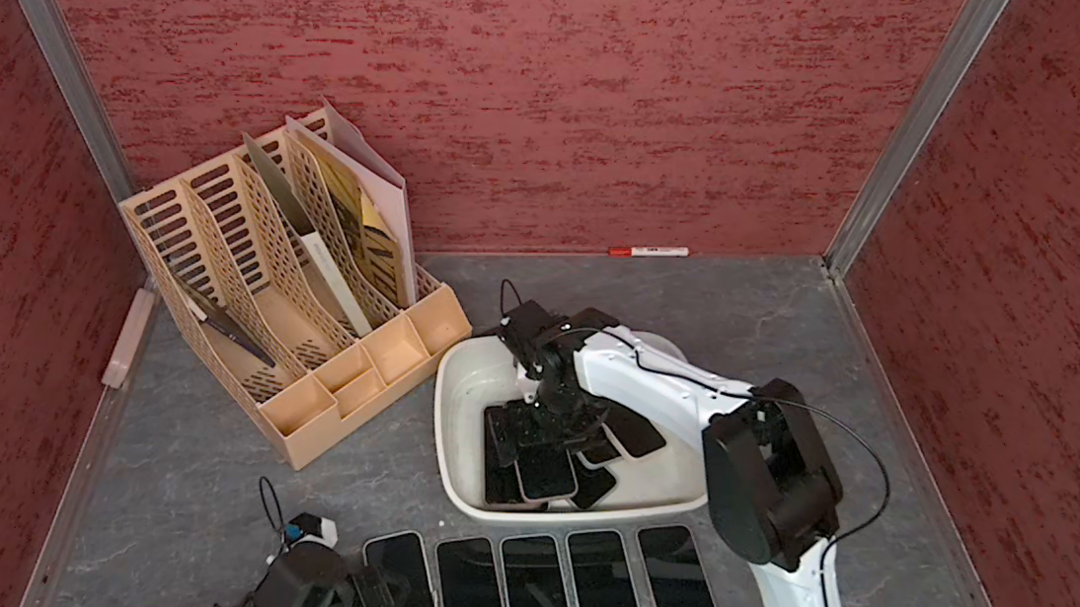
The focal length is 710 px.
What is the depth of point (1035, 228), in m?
0.85
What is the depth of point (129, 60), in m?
0.99
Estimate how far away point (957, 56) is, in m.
0.96
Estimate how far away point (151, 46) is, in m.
0.97
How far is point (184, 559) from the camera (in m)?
0.90
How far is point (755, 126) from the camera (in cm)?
107.1
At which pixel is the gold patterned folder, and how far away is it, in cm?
(377, 222), 92.4 cm
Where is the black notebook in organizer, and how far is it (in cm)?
(218, 316), 112.5 cm
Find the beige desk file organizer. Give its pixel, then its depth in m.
(271, 248), 1.074 m
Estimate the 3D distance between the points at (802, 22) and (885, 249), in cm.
41.7
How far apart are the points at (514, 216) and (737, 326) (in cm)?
40.5
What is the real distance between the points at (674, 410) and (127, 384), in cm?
83.5
